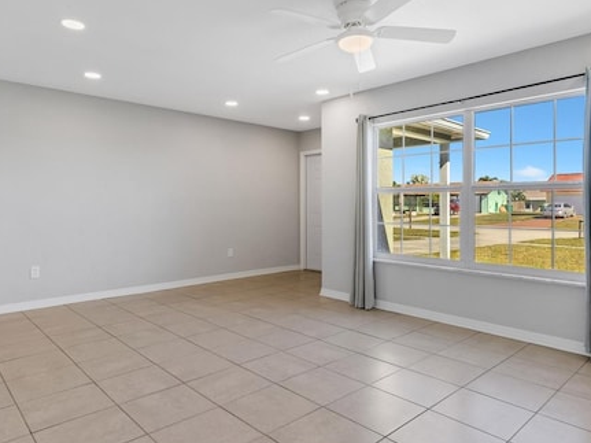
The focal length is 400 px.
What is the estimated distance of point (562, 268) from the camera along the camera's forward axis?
3.48 m

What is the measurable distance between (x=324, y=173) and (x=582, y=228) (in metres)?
2.80

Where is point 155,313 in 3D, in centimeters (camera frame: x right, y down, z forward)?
(-155, 101, 453)

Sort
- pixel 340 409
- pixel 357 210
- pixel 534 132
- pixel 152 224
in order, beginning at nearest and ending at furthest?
pixel 340 409
pixel 534 132
pixel 357 210
pixel 152 224

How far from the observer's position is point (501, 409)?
2.45 meters

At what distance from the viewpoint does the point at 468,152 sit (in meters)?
3.99

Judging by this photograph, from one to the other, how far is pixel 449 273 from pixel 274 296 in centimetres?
224

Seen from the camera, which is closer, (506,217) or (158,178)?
(506,217)

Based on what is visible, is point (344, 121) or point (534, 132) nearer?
point (534, 132)

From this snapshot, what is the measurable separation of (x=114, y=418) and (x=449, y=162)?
145 inches

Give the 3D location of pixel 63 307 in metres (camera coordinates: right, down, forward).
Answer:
(-2.70, 0.99, 4.75)

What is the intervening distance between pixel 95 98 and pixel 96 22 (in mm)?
2350

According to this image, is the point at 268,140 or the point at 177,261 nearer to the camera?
the point at 177,261

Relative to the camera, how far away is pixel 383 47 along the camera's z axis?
3412 millimetres

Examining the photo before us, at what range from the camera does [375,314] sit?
14.7 feet

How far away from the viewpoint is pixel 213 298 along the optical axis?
17.2 feet

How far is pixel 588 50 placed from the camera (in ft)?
10.3

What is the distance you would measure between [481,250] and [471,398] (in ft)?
5.73

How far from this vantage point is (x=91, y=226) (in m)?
5.09

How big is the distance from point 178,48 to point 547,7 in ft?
9.43

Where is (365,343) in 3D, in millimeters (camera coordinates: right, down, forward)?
(604, 1048, 3569)

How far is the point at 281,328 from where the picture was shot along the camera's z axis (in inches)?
157

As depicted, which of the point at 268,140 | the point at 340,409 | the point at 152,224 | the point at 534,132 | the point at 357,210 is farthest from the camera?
the point at 268,140
